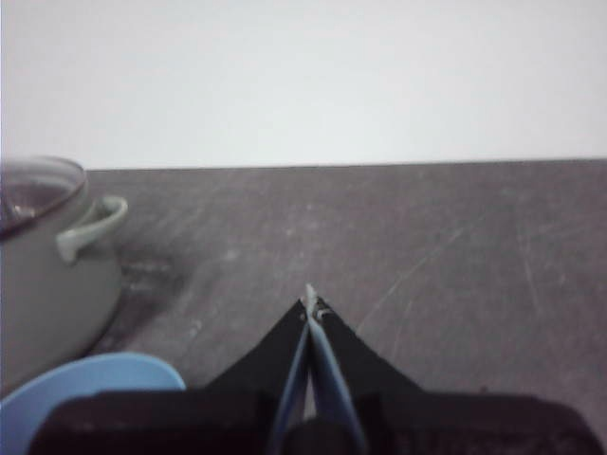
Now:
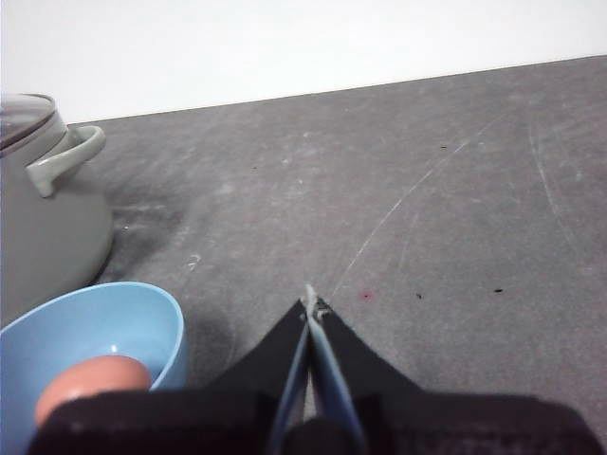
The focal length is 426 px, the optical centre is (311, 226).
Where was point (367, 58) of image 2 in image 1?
[372, 139]
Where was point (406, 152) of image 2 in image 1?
[403, 236]
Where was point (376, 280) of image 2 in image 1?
hidden
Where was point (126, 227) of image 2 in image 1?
[132, 287]
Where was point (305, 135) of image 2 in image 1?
[309, 207]
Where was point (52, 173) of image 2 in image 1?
[79, 244]
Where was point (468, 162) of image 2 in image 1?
[460, 253]
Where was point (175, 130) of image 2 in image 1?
[186, 188]
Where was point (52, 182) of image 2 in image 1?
[77, 251]
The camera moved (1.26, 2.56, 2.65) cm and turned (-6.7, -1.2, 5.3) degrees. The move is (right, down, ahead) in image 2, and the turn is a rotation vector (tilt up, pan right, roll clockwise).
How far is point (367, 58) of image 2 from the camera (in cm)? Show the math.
Match in image 1: (372, 139)
Lens distortion: small
Corrected for the turn = (372, 139) rotated by (6.7, 1.2, -5.3) degrees = (372, 79)
Shift in y = 79 - 58 = 21 px
Pixels from centre = 79 - 226 = -147 px
Depth = (focal length * move down - pixels from centre * move ahead) / shift = (426 * 2.56 - (-147) * 2.65) / 21 = (1090.56 - (-389.55)) / 21 = 1480.11 / 21 = 70.5 cm
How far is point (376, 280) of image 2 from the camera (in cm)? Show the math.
Match in image 1: hidden, so can't triangulate
Estimated depth ≈ 32.3 cm
